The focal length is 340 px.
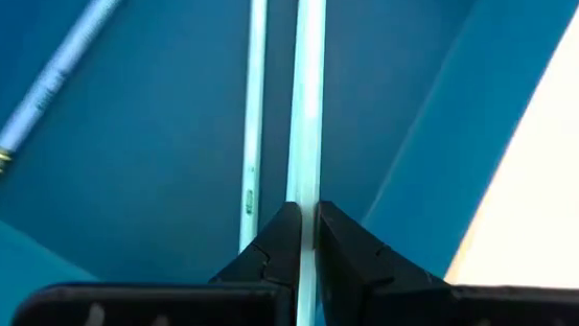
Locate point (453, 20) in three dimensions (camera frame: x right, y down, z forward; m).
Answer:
(0.082, -0.072, 0.170)

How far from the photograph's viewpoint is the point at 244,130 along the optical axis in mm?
159

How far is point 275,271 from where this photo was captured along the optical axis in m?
0.062

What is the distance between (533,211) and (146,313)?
0.183 meters

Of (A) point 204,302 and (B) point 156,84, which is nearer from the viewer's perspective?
(A) point 204,302

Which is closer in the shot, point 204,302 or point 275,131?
point 204,302

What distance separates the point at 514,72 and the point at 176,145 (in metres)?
0.139

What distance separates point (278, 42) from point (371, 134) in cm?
6.3

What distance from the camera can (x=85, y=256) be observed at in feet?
0.489

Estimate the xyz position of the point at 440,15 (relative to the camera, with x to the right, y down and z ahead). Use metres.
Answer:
(0.076, -0.074, 0.170)

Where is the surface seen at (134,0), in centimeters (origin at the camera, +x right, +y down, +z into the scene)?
(-7.6, -8.0, 16.1)

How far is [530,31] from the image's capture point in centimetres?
12.4

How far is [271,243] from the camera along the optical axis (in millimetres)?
74

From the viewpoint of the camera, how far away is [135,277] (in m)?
0.150

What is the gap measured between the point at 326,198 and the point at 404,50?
0.082m

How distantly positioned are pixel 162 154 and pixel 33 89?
67 millimetres

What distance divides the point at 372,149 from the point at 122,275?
12.8 centimetres

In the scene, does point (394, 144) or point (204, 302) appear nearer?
point (204, 302)

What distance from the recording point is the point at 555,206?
16.4 cm

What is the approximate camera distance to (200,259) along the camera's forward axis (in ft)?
0.502

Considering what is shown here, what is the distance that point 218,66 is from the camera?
0.161 metres
